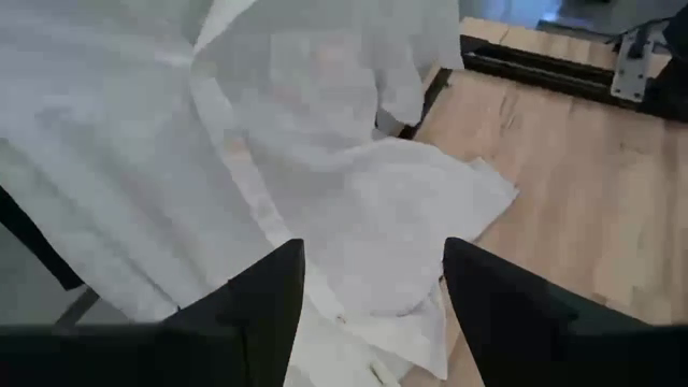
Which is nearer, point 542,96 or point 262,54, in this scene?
point 262,54

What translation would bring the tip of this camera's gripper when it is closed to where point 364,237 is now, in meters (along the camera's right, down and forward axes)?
(0.017, 0.042, 0.413)

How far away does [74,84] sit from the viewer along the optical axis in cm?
30.0

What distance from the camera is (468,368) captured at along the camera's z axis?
0.417 meters

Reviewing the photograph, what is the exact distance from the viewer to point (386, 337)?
445 mm

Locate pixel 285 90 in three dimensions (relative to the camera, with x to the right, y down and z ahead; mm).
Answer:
(-71, -121, 401)

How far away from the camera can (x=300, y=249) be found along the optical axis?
96 millimetres

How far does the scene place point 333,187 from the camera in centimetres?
50.9

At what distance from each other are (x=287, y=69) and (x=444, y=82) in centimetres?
40.9

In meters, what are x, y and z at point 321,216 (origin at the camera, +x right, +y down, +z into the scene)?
(-0.037, 0.030, 0.515)

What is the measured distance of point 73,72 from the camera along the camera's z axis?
29.6cm

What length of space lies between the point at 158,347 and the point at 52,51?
36.0 centimetres

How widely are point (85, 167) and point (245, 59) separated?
0.185m

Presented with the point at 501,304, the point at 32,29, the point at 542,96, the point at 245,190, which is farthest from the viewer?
the point at 542,96

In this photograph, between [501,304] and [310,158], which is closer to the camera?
[501,304]

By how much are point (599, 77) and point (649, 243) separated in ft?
1.104

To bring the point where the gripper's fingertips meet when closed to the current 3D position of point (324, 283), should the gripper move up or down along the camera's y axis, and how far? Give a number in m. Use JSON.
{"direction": "down", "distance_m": 0.103}

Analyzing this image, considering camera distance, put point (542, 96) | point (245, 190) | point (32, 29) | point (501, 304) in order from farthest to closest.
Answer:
1. point (542, 96)
2. point (245, 190)
3. point (32, 29)
4. point (501, 304)

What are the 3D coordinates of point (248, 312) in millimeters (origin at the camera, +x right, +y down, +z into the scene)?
(-17, 20, 61)

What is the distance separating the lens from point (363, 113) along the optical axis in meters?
0.504

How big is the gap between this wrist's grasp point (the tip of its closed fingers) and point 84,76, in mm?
330

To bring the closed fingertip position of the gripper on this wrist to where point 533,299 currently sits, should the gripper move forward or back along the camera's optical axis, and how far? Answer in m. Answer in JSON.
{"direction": "back", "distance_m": 0.043}

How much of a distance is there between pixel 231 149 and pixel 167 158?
2.62 inches

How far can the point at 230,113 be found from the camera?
36.9 centimetres

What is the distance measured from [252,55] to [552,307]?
359mm

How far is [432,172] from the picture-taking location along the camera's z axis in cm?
54.0
